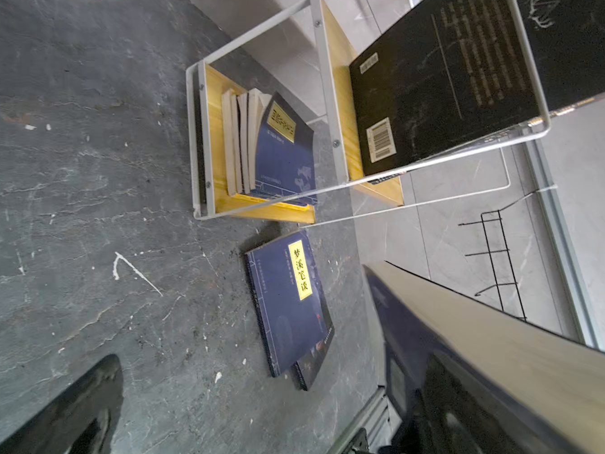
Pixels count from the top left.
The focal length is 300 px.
Would the barcode @ [381, 143] need a longer hook than the yellow title label @ [297, 252] to pull it in to the camera?
no
If I rotate the picture 90 degrees clockwise, is the gripper below or above the barcode @ [381, 143]?
above
Does reaching the yellow title label @ [297, 252] with the camera take a longer move than reaching the barcode @ [381, 143]?
yes
If you had to nudge the yellow title label @ [297, 252] into the gripper's reach, which direction, left or right, in the camera frame would you nudge it?
left
